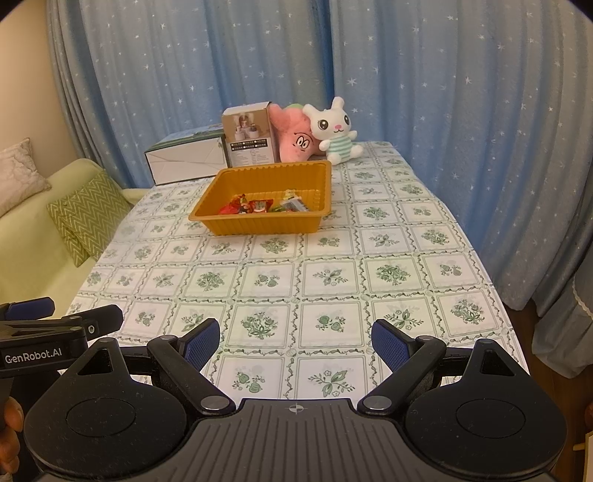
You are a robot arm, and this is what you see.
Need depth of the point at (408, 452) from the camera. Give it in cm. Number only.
4.0
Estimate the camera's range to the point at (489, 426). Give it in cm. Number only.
4.0
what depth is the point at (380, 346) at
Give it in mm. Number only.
114
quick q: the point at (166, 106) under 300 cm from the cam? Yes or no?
Yes.
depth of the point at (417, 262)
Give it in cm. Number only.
43.5
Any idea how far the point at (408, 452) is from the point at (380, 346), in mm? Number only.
76
